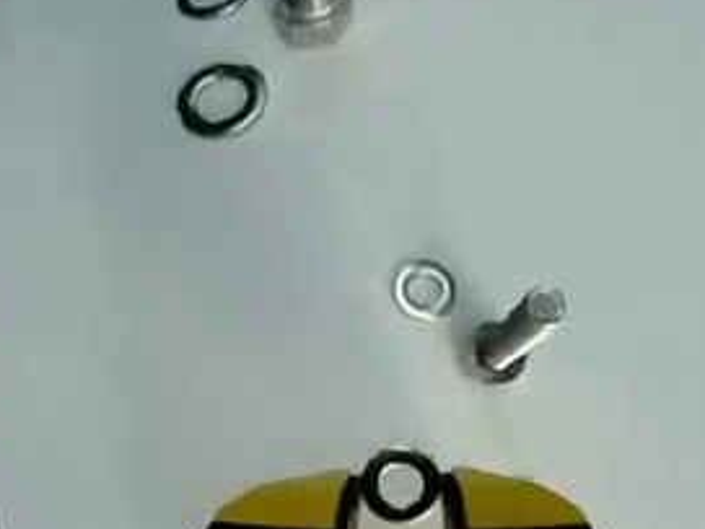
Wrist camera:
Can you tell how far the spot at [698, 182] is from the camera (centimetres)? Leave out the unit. 18.5
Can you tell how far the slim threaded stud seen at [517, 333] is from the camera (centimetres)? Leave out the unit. 12.4
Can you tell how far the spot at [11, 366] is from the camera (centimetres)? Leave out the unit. 16.9
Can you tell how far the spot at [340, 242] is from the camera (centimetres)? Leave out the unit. 18.1
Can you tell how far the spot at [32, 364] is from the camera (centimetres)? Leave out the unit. 16.9
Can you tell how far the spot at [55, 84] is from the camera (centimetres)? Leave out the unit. 21.2
